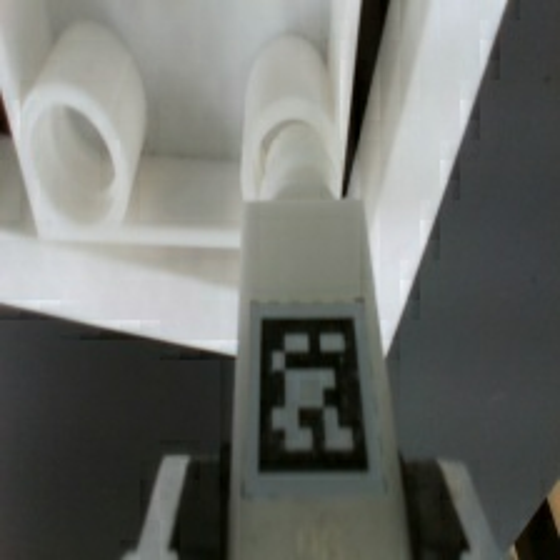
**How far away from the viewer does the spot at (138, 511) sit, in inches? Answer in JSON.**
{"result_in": 9.9}

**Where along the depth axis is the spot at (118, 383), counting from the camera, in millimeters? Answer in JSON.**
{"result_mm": 204}

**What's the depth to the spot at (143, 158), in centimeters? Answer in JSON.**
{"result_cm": 15.1}

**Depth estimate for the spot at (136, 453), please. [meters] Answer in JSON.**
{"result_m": 0.228}

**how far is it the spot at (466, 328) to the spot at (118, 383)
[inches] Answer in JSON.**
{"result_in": 6.9}

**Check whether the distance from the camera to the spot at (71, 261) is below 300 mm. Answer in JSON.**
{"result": true}

